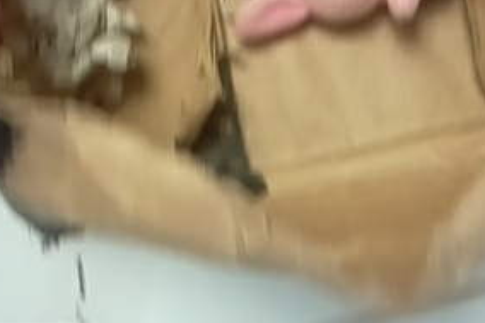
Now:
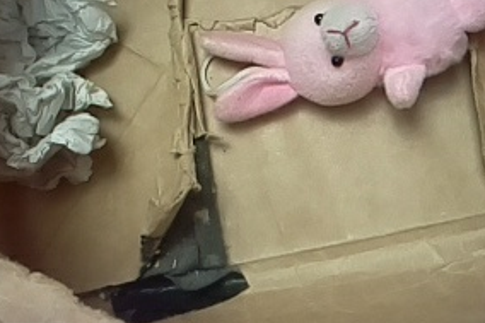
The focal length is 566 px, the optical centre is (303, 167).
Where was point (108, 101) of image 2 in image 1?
[137, 24]
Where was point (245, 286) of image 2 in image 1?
[265, 186]
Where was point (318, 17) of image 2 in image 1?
out of view
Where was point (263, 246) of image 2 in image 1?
[281, 152]
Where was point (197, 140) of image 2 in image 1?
[219, 57]
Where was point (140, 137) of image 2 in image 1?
[167, 57]
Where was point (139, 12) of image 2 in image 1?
out of view
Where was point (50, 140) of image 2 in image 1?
[90, 60]
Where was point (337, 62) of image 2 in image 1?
out of view
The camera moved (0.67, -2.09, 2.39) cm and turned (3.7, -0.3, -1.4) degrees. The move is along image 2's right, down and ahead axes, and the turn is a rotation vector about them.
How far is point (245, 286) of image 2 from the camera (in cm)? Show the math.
Same point in image 1: (265, 186)
Lens distortion: small
With the camera's turn undone = (265, 186) rotated by (-3.7, 0.3, 1.4) degrees = (267, 222)
Shift in y = 222 − 286 = -64 px
Pixels from centre = 222 − 167 = 55 px
Depth = (focal length × move down − pixels from centre × move ahead) ÷ shift = (566 × (-2.09) − 55 × 2.39) ÷ (-64) = (-1182.94 − 131.45) ÷ (-64) = -1314.39 ÷ (-64) = 20.5 cm
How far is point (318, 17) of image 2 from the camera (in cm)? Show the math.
Same point in image 1: out of view, so can't triangulate
Estimated depth ≈ 18.9 cm
